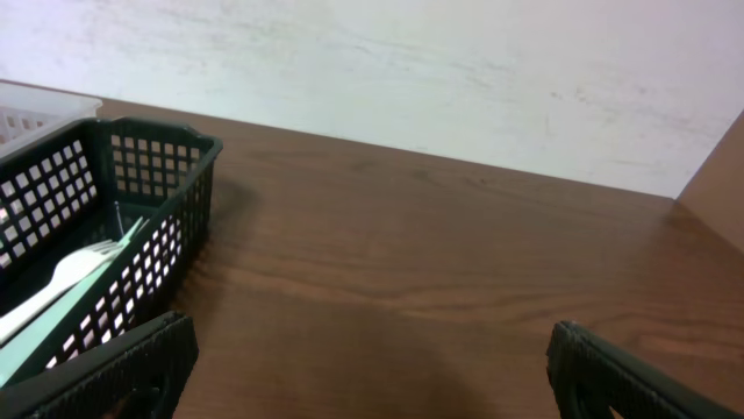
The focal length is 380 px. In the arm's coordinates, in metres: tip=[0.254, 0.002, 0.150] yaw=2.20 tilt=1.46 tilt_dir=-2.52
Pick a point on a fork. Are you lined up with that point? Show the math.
Fork: pixel (78, 263)
Spot straight below the gripper: below the image
Offset right in the image ≈ -0.208 m
Offset up in the image ≈ 0.155 m
Image right, in the arm's axes = (cos(yaw), sin(yaw)) = (cos(2.20), sin(2.20)) = (-0.589, 0.808)
Image up, in the arm's axes = (-sin(yaw), cos(yaw)) = (-0.808, -0.589)
Move = offset right × image right + offset up × image up = -0.208 × (-0.589, 0.808) + 0.155 × (-0.808, -0.589) = (-0.003, -0.259) m
New position = tip + move = (0.254, 0.002) + (-0.003, -0.259) = (0.251, -0.257) m
Distance to move = √((-0.003)² + (-0.259)²) = 0.259 m
Lined up (within 0.02 m)? 0.259 ≥ 0.02, so no
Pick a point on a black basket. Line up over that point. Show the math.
Black basket: pixel (109, 172)
Spot straight below the gripper: below the image
Offset right in the image ≈ -0.237 m
Offset up in the image ≈ 0.253 m
Image right, in the arm's axes = (cos(yaw), sin(yaw)) = (cos(2.20), sin(2.20)) = (-0.589, 0.808)
Image up, in the arm's axes = (-sin(yaw), cos(yaw)) = (-0.808, -0.589)
Move = offset right × image right + offset up × image up = -0.237 × (-0.589, 0.808) + 0.253 × (-0.808, -0.589) = (-0.065, -0.341) m
New position = tip + move = (0.254, 0.002) + (-0.065, -0.341) = (0.189, -0.339) m
Distance to move = √((-0.065)² + (-0.341)²) = 0.347 m
Already lined up (within 0.02 m)? 0.347 ≥ 0.02, so no
